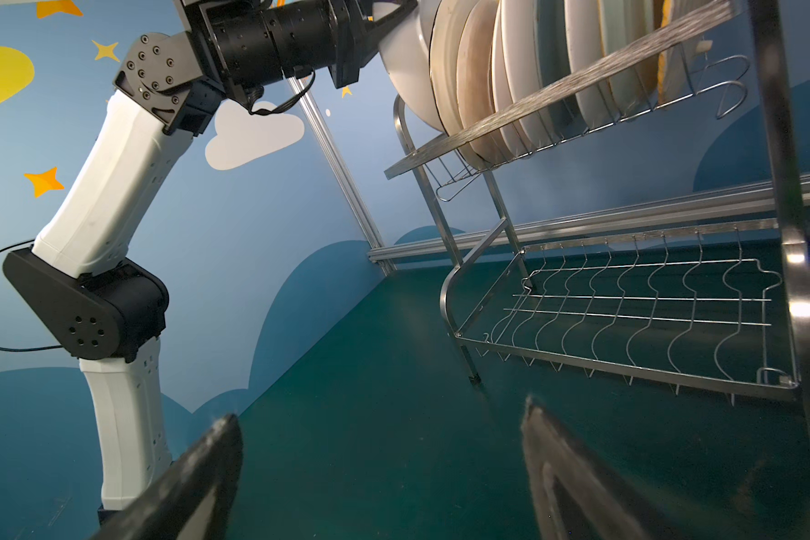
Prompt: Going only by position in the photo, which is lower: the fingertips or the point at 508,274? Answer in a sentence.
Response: In the photo, the fingertips appear lower than the point at 508,274.

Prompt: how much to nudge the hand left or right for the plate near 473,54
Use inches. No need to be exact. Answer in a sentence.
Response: The lateral shift required before the jaws line up with the plate near 473,54 is 4in right.

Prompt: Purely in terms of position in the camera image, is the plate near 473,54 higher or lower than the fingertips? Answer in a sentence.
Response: In the camera image, the plate near 473,54 appears higher than the fingertips.

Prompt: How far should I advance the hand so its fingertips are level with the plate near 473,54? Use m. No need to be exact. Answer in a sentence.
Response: The forward distance from the fingertips along the tool axis to the plate near 473,54 is 0.29m.

